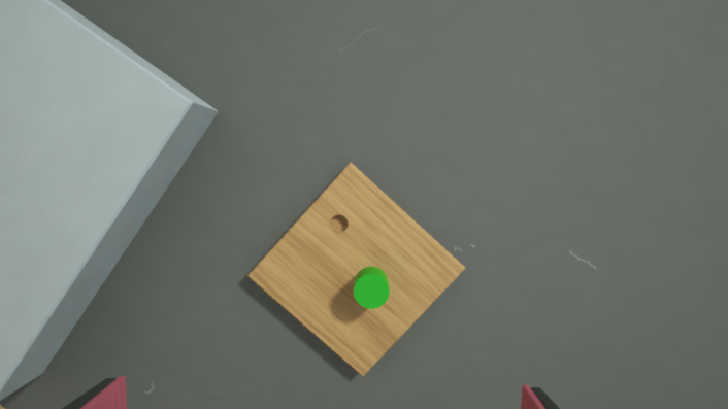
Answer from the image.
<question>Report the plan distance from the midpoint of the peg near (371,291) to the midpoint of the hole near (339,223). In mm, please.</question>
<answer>27 mm</answer>
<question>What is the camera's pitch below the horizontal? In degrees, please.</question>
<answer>85°</answer>
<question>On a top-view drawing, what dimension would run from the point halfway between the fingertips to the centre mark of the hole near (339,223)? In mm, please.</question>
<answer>36 mm</answer>
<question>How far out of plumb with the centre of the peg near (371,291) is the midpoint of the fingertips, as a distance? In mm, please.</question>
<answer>17 mm</answer>
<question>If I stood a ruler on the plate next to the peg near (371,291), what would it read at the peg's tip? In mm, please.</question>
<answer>14 mm</answer>
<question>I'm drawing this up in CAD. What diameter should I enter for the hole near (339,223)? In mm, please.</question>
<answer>7 mm</answer>
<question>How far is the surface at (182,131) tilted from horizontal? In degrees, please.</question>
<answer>90°</answer>
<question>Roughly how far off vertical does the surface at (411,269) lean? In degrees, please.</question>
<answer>90°</answer>
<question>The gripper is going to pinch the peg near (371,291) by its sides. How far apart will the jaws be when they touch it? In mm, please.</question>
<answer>14 mm</answer>
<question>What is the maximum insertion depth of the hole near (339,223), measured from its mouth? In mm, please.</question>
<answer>4 mm</answer>
